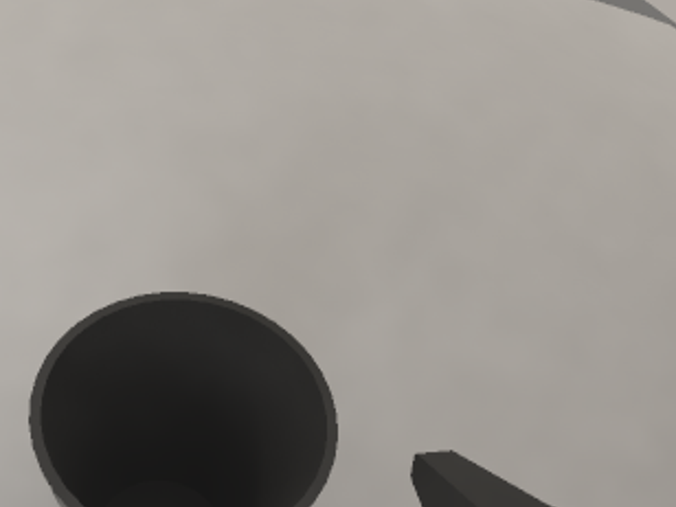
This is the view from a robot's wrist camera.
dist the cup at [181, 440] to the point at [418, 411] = 13.0cm
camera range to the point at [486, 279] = 39.6cm
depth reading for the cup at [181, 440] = 22.3cm
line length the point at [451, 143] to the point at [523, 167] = 6.5cm
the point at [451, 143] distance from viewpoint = 50.9cm
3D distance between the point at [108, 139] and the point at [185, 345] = 25.1cm
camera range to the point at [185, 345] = 19.4cm
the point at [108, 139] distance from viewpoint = 39.8cm
